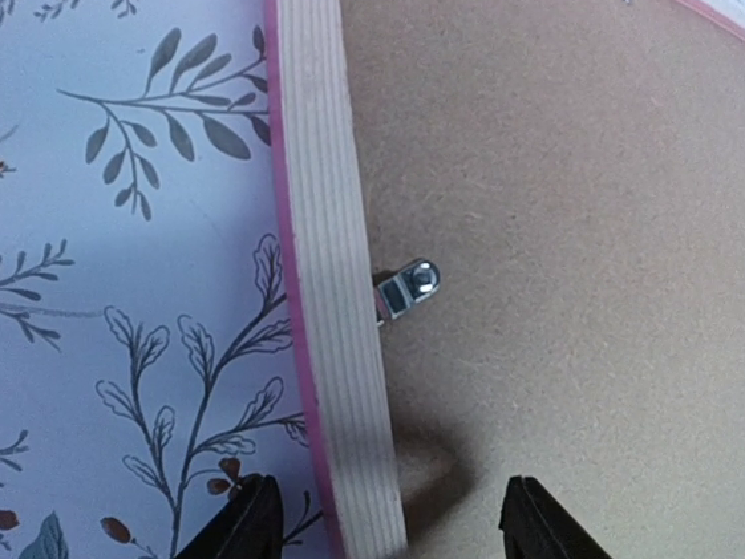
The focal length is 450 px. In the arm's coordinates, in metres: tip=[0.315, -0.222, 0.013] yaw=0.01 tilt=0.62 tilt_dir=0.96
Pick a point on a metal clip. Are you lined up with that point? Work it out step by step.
Metal clip: at (414, 283)
Going straight down, the gripper lands at: (393, 500)
Error right in the image: about 0.007 m
Error up in the image: about 0.049 m
Image right, in the arm's axes = (cos(yaw), sin(yaw)) = (cos(0.01), sin(0.01)) = (1.000, 0.010)
Image up, in the arm's axes = (-sin(yaw), cos(yaw)) = (-0.010, 1.000)
Move = error right * image right + error up * image up = 0.007 * (1.000, 0.010) + 0.049 * (-0.010, 1.000) = (0.007, 0.049) m
Target = tip + move = (0.315, -0.222) + (0.007, 0.049) = (0.322, -0.173) m
Distance to move = sqrt(0.007^2 + 0.049^2) = 0.049 m
Lined up (within 0.02 m)? 0.049 >= 0.02, so no
